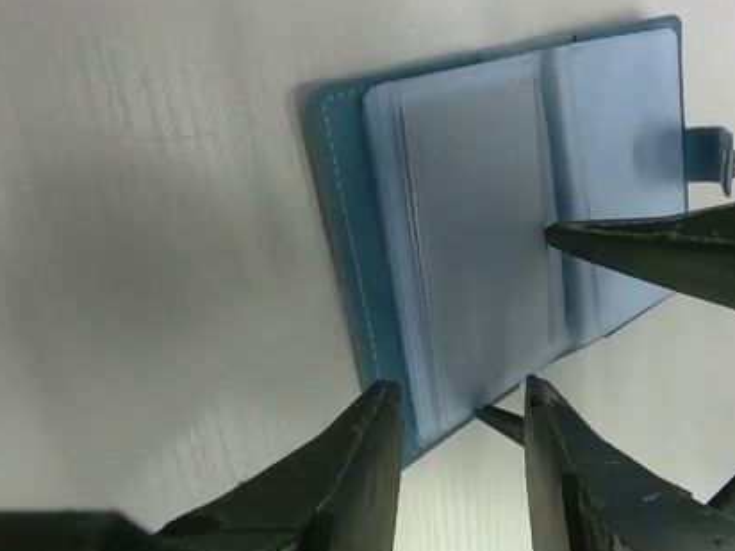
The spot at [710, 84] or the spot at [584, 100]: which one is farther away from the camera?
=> The spot at [710, 84]
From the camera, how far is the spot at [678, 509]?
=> 75 millimetres
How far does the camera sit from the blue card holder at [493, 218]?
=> 195 millimetres
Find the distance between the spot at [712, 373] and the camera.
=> 321 millimetres
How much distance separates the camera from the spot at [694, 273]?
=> 181 millimetres
